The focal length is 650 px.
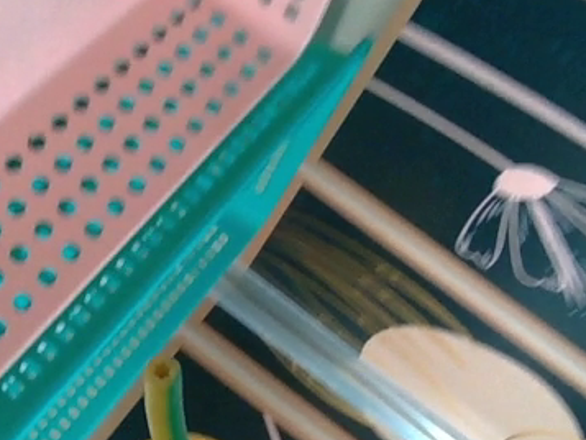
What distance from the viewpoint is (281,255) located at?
0.744m

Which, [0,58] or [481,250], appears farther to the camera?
[481,250]

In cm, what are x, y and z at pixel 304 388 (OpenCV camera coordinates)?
(1.3, 20.8, 80.2)

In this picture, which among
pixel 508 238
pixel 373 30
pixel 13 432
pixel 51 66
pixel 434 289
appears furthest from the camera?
pixel 434 289

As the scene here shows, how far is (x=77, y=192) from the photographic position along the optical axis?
28.2cm

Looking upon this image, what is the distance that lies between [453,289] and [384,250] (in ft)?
0.236

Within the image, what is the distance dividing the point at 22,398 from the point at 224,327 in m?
0.561

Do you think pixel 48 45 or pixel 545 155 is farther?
pixel 545 155

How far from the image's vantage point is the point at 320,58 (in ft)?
1.265

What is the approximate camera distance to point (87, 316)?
0.911 feet

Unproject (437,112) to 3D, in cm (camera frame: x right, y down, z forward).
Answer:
(10.3, -7.7, 49.4)

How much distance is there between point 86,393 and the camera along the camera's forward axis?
1.590ft

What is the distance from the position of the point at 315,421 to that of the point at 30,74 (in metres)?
0.611

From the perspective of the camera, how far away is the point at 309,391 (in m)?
0.803

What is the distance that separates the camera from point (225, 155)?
1.088 feet

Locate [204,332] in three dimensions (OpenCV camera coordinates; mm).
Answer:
(-110, 140, 794)

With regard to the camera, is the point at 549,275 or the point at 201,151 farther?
the point at 549,275

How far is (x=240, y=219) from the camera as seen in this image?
0.597 m

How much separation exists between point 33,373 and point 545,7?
1.135 feet

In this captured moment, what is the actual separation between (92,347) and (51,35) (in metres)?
0.137

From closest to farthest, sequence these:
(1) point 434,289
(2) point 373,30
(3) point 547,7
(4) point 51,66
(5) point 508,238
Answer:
1. (4) point 51,66
2. (3) point 547,7
3. (2) point 373,30
4. (5) point 508,238
5. (1) point 434,289

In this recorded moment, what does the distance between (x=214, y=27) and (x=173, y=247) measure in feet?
0.402

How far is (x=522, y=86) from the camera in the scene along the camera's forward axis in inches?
17.56
